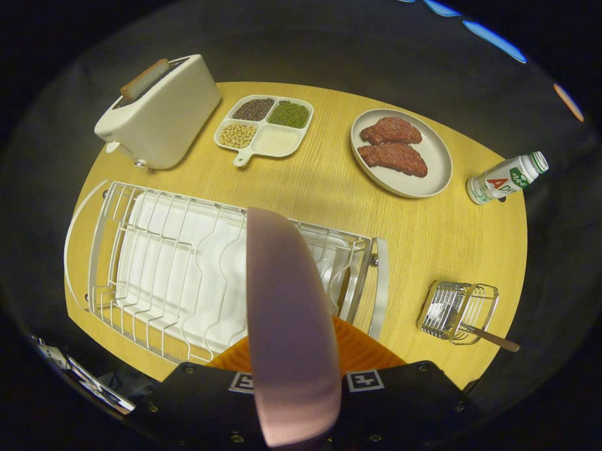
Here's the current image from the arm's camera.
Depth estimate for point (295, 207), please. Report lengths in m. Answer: about 0.319 m
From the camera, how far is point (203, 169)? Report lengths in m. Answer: about 0.333 m
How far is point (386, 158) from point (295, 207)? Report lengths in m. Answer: about 0.180 m
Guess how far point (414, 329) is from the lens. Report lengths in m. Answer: about 0.271 m
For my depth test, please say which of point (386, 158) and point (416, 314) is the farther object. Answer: point (386, 158)
